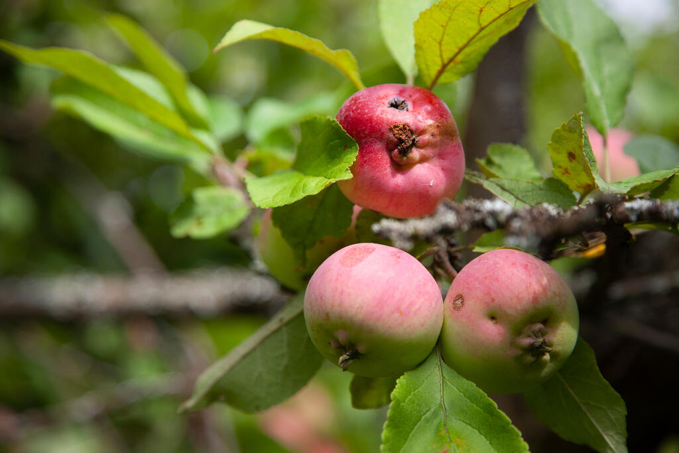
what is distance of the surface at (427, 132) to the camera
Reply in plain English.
About 25.7 cm from the camera.

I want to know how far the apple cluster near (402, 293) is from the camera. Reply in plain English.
The apple cluster near (402, 293) sits about 23.6 cm away.

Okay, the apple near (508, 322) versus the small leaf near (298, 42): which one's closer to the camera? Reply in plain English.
The apple sits closer.

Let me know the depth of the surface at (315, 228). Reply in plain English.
Somewhere near 27.3 cm.

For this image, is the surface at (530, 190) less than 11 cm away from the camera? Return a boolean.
false

